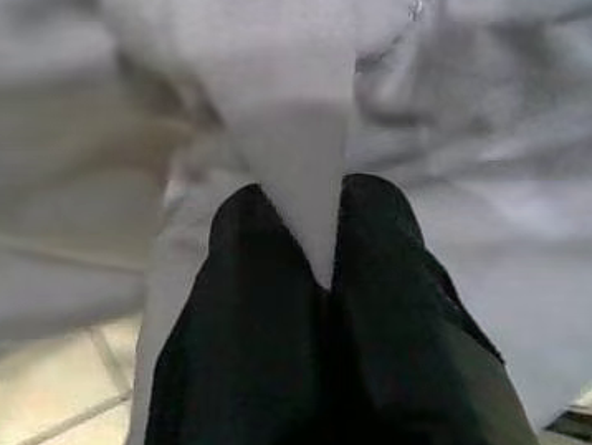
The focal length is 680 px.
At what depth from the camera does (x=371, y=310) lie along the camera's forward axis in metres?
0.064

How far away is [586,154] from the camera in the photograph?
0.382 feet

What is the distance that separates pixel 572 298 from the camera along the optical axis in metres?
0.123

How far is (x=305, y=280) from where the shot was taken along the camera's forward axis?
0.220 feet

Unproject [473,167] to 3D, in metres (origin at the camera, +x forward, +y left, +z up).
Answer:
(0.116, -0.030, 0.010)

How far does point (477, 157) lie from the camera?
116 mm

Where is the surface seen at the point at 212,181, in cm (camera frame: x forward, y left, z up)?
(8.9, 1.1, 0.6)

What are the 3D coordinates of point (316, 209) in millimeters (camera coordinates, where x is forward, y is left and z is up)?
(73, -2, 2)

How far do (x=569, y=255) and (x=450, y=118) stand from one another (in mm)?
33

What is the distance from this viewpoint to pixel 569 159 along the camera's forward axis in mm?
117

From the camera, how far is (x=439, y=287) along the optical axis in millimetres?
67

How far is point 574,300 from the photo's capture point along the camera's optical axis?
12.3 centimetres

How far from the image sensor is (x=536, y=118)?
113mm
